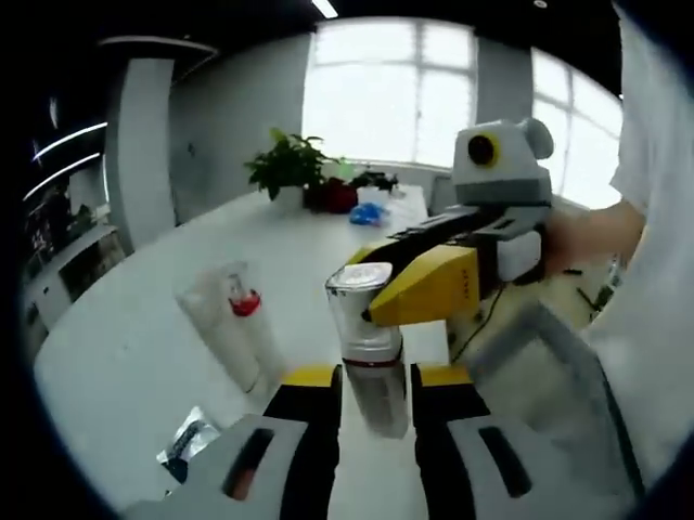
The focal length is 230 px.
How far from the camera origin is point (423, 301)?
3.31 inches

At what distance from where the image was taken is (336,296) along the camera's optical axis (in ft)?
0.295

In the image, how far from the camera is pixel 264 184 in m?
0.815

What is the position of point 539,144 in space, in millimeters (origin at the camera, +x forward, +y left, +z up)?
(115, -124, 89)

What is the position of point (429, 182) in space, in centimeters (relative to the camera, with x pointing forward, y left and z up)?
(206.8, -58.5, 81.8)

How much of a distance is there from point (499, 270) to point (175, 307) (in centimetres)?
57.4

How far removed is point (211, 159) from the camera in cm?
212.9

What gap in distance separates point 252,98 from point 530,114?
9.697 feet

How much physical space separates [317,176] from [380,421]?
987mm

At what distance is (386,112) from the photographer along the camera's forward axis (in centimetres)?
183.1

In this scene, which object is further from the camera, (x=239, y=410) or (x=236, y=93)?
(x=236, y=93)

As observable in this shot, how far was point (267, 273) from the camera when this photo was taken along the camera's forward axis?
517 mm

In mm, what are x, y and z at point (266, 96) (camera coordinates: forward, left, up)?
(1778, 1114, 1833)

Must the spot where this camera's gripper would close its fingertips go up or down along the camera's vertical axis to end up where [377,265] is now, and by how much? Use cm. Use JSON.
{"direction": "up", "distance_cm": 5.1}

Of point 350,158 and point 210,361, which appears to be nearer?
point 210,361

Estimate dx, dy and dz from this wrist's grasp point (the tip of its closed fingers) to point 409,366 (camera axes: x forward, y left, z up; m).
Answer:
(0.188, -0.061, -0.096)

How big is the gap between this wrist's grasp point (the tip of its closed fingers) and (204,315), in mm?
148

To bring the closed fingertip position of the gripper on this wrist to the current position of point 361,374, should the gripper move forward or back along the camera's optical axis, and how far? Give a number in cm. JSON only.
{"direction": "back", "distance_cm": 3.1}

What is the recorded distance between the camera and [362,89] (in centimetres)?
173.1

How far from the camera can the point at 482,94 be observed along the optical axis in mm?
1531

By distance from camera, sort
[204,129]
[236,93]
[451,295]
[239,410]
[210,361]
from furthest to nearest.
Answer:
[204,129] > [236,93] > [210,361] > [239,410] > [451,295]

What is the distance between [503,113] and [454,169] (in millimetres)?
2344

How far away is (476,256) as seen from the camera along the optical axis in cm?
8.7

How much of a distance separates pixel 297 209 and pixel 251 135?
1885mm

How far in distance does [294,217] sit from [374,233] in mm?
367

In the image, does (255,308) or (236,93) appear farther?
(236,93)

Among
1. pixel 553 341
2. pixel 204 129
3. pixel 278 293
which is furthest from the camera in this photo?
pixel 204 129
